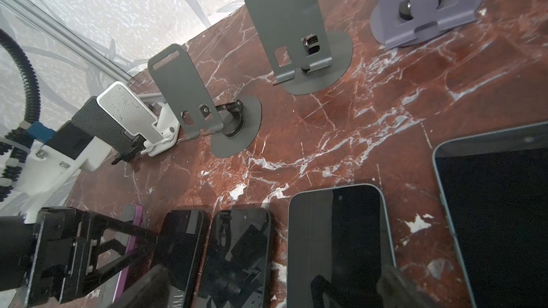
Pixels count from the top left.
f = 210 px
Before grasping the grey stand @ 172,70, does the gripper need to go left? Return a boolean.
True
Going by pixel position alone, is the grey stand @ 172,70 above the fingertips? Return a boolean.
True
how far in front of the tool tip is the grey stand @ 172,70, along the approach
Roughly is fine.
16 centimetres
